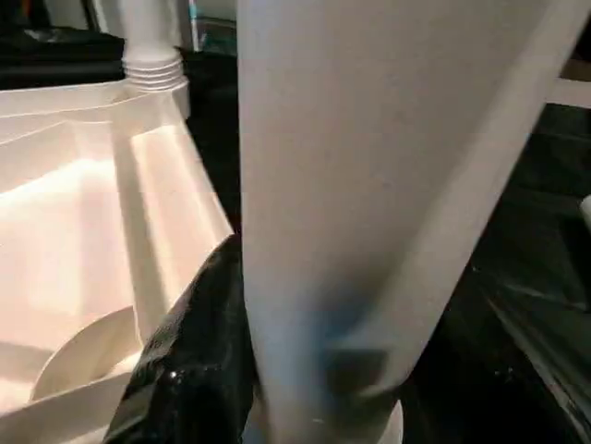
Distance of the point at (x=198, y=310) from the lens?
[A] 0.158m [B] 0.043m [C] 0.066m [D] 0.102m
[C]
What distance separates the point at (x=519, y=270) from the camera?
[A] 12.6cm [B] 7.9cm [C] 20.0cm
[C]
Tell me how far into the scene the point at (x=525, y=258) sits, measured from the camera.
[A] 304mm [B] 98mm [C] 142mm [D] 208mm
[D]
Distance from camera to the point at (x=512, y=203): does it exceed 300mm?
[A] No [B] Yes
[A]
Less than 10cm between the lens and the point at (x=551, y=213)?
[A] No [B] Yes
[A]
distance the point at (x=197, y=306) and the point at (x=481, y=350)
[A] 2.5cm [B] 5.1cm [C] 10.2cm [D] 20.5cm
[B]
